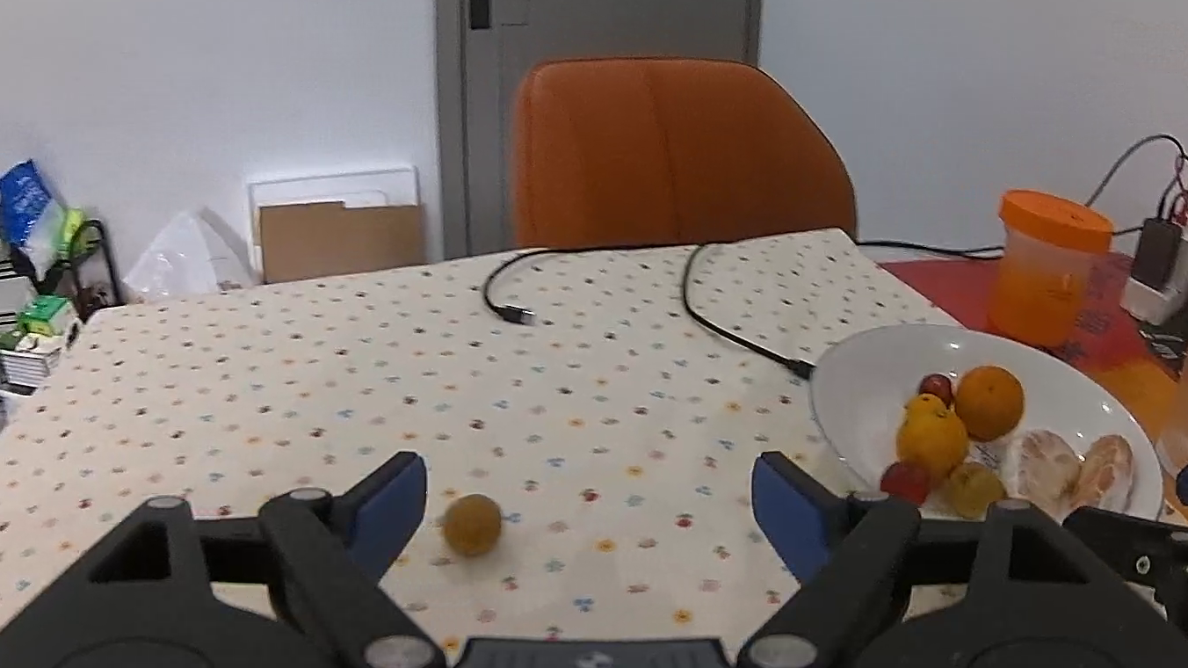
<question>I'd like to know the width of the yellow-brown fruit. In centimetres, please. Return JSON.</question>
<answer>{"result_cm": 2.6}</answer>
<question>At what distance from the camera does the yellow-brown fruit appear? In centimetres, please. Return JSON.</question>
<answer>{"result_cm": 25.6}</answer>
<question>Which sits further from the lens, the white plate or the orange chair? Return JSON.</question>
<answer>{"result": "orange chair"}</answer>
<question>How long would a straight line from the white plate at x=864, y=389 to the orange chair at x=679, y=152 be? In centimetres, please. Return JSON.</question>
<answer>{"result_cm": 47.1}</answer>
